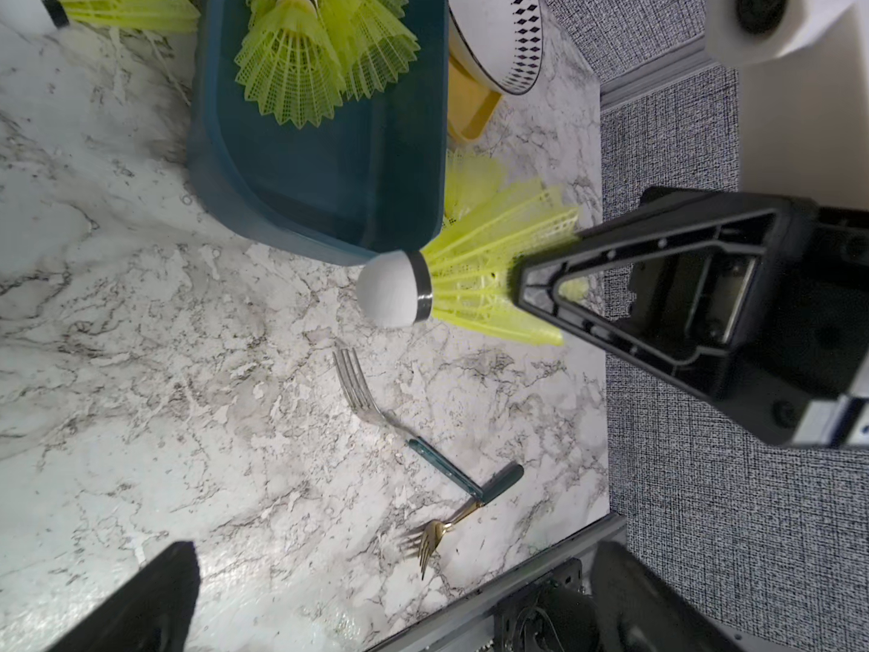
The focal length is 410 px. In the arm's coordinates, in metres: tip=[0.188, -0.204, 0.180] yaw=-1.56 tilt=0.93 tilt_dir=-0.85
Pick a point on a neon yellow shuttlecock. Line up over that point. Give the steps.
Neon yellow shuttlecock: at (288, 59)
Going straight down, the gripper lands at: (159, 453)
Error right in the image ≈ 0.048 m
Error up in the image ≈ 0.208 m
Image right, in the arm's axes = (cos(yaw), sin(yaw)) = (cos(-1.56), sin(-1.56)) = (0.011, -1.000)
Image up, in the arm's axes = (-sin(yaw), cos(yaw)) = (1.000, 0.011)
Move = error right × image right + error up × image up = 0.048 × (0.011, -1.000) + 0.208 × (1.000, 0.011) = (0.209, -0.046) m
Goal = tip + move = (0.188, -0.204) + (0.209, -0.046) = (0.397, -0.250) m
Distance to move = √(0.209² + (-0.046)²) = 0.214 m
Lined up before the move (within 0.02 m)? 0.214 ≥ 0.02, so no
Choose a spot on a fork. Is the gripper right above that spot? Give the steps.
Fork: at (421, 543)
Going straight down, the gripper lands at: (159, 453)
Error right in the image ≈ 0.205 m
Error up in the image ≈ -0.099 m
Image right, in the arm's axes = (cos(yaw), sin(yaw)) = (cos(-1.56), sin(-1.56)) = (0.011, -1.000)
Image up, in the arm's axes = (-sin(yaw), cos(yaw)) = (1.000, 0.011)
Move = error right × image right + error up × image up = 0.205 × (0.011, -1.000) + (-0.099) × (1.000, 0.011) = (-0.097, -0.206) m
Goal = tip + move = (0.188, -0.204) + (-0.097, -0.206) = (0.091, -0.410) m
Distance to move = √((-0.097)² + (-0.206)²) = 0.228 m
Lined up (within 0.02 m)? 0.228 ≥ 0.02, so no
